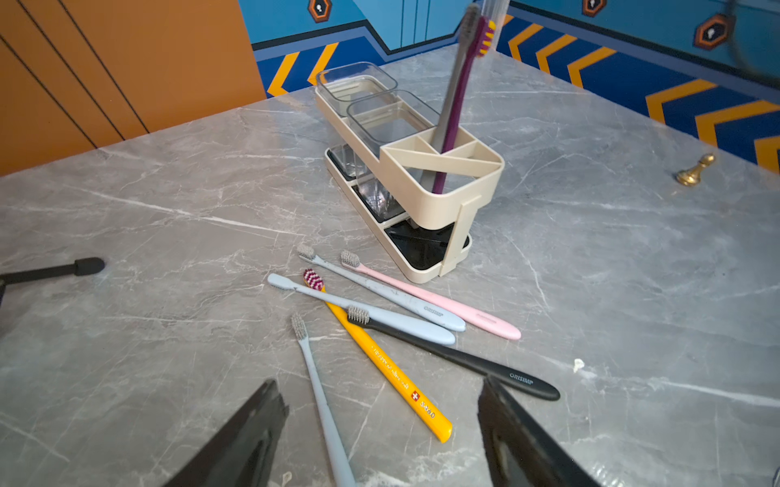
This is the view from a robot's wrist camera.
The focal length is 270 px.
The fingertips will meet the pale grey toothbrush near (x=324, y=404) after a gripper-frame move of 4.5 cm left, 11.7 cm down and 7.4 cm forward.
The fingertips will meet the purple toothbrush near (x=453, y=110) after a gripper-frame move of 6.1 cm right, 7.4 cm up and 19.2 cm forward.
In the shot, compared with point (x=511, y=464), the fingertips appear higher.
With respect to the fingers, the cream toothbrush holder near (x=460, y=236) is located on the right.
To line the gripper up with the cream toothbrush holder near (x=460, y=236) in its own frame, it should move 7.1 cm right and 2.2 cm down.
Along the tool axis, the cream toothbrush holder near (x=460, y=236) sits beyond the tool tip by 15.8 cm.
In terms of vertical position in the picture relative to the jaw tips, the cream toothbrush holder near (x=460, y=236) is further up.
